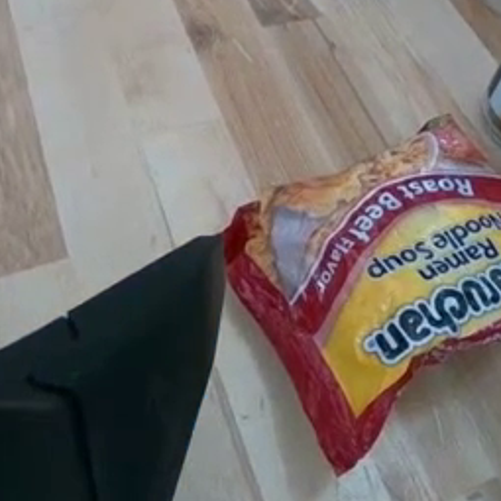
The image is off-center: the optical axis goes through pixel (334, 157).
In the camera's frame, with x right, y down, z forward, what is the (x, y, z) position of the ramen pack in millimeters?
(22, 36, 236)

